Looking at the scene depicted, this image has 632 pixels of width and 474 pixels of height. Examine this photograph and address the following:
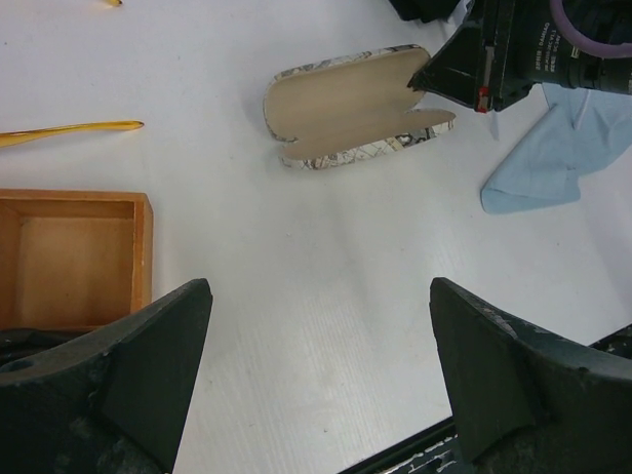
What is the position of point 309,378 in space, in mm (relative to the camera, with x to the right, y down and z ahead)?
(-5, 112, 318)

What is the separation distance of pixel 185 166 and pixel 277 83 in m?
0.101

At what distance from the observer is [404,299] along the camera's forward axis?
354 millimetres

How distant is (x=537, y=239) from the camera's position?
1.335 feet

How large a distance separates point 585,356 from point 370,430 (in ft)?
0.917

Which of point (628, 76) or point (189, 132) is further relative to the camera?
point (189, 132)

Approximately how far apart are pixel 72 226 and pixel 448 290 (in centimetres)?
27.6

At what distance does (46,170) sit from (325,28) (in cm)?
27.8

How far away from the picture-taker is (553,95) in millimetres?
456

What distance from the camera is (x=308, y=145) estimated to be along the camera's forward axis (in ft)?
1.130

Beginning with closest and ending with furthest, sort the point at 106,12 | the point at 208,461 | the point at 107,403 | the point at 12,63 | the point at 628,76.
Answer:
the point at 107,403, the point at 628,76, the point at 208,461, the point at 12,63, the point at 106,12

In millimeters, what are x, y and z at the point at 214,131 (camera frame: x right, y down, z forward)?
(-85, -89, 339)

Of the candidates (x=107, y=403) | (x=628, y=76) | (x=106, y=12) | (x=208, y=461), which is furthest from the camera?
(x=106, y=12)

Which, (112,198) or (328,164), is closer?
(112,198)

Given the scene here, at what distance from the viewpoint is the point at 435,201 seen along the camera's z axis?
15.09 inches

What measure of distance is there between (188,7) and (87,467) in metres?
0.383

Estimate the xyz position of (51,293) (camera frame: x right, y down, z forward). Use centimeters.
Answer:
(-18.4, 4.0, 28.0)

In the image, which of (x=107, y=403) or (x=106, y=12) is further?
(x=106, y=12)

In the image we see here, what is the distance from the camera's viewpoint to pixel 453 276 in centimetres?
37.2

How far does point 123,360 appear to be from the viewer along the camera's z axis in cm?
8.5

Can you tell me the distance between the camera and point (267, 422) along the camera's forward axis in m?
0.303

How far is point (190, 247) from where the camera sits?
315 mm

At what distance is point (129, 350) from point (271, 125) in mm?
278
